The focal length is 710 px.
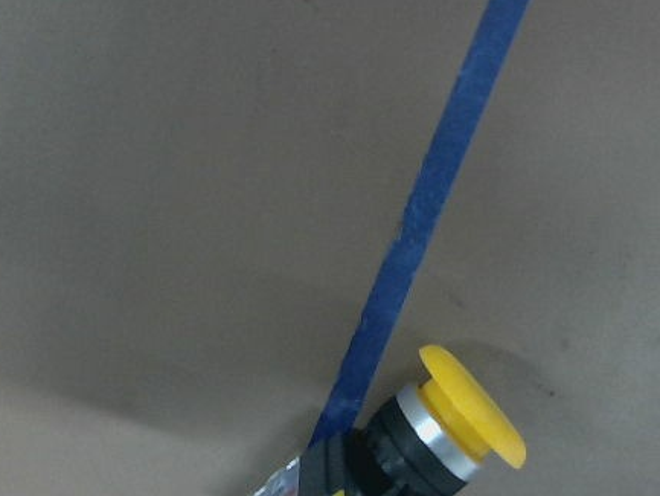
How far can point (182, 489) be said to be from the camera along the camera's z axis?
206 millimetres

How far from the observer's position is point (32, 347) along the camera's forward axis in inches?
7.80

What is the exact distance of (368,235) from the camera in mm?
196

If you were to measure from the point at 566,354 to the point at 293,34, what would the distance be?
0.118m

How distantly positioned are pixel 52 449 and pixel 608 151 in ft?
0.584

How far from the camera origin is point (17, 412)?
0.201 m

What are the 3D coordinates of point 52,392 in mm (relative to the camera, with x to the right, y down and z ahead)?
(-78, 41, 200)

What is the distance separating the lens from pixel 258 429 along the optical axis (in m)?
0.204

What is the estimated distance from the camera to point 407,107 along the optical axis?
7.52 inches

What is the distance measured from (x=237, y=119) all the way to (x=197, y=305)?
5.2 cm

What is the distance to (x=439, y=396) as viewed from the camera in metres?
0.173

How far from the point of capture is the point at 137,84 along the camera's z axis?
18.9cm

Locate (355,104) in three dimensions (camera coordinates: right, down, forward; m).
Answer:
(0.007, -0.038, 0.191)

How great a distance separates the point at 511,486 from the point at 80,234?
14.4 centimetres

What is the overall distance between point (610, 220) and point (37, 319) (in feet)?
0.531

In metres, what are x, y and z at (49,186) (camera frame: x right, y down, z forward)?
(-0.075, -0.016, 0.192)

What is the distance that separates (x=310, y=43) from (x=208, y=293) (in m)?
0.073

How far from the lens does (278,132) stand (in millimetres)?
191
